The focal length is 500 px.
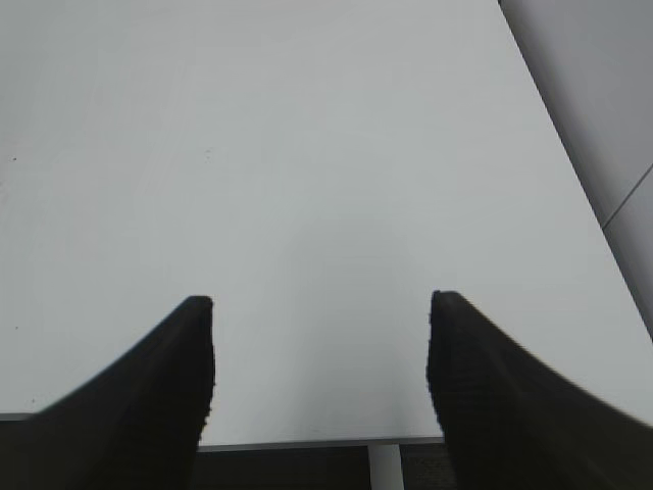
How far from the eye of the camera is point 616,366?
1.173 feet

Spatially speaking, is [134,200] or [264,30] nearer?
[134,200]

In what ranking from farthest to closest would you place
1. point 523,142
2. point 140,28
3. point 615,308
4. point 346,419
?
1. point 140,28
2. point 523,142
3. point 615,308
4. point 346,419

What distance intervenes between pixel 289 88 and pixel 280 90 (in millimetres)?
10

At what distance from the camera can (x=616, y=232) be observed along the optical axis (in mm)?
464

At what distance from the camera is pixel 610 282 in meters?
0.40

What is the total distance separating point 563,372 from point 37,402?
1.174 ft

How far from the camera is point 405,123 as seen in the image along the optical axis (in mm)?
501

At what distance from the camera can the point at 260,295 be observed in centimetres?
38.2

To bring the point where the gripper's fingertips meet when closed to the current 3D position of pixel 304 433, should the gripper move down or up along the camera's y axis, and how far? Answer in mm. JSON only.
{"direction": "down", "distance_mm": 108}

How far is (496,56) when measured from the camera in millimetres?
568

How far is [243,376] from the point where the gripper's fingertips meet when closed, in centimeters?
24.4

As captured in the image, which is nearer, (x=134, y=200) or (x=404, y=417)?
(x=404, y=417)

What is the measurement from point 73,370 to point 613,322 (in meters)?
0.39

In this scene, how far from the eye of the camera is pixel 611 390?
0.35 m

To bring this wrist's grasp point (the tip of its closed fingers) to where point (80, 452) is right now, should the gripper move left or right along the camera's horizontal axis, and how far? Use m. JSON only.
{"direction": "left", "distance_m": 0.030}

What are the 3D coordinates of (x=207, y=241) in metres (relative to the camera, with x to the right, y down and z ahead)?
(-0.099, 0.012, 0.410)

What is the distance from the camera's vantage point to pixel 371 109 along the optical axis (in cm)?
51.2

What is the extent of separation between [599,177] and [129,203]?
44.1 centimetres

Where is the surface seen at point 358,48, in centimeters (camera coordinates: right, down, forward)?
(3.4, -20.3, 57.1)

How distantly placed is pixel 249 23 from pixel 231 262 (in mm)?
332

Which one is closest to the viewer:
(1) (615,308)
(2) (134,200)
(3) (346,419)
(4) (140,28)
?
(3) (346,419)

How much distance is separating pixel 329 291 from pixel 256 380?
85mm

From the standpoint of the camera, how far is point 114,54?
555 millimetres

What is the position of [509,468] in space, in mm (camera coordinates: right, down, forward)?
(27, 36, 75)

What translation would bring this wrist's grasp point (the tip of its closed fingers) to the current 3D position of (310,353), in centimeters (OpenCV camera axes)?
(-1.2, 6.4, 23.5)

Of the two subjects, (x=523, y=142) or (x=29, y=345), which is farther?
(x=523, y=142)
